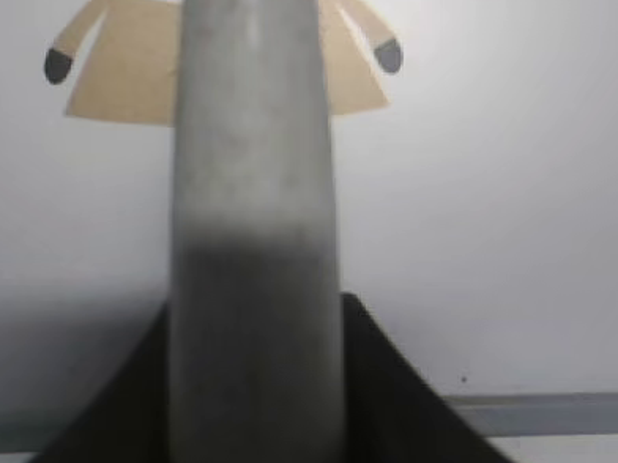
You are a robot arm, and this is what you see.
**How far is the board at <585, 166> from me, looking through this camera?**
Approximately 147 mm.

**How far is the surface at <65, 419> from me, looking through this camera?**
Approximately 150 mm.

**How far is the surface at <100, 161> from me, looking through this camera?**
Approximately 146 mm.

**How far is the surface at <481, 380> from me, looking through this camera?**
Approximately 151 mm.

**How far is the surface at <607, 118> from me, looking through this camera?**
Approximately 146 mm.

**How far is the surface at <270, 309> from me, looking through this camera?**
Approximately 81 mm.

